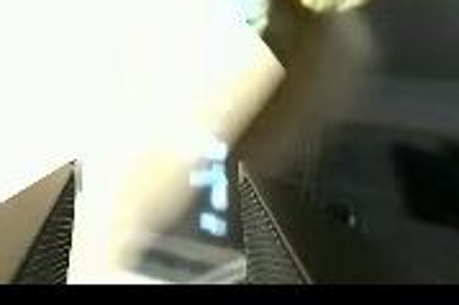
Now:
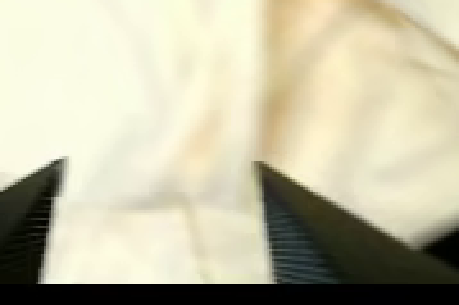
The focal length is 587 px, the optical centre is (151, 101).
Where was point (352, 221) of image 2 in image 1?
on the gripper
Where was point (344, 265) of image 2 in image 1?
on the gripper
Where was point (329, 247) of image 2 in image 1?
on the gripper
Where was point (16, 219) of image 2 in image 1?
on the gripper
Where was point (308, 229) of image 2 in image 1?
on the gripper
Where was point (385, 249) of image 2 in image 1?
on the gripper
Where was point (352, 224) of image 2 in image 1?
on the gripper
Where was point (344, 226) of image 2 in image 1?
on the gripper
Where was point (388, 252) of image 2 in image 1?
on the gripper
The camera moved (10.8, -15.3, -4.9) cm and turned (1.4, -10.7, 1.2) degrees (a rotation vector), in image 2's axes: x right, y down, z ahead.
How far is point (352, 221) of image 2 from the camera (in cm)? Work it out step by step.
Match in image 1: it moves with the camera, so can't triangulate
Depth ~ 12.4 cm
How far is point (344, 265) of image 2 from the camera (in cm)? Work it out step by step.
Match in image 1: it moves with the camera, so can't triangulate
Depth ~ 10.9 cm
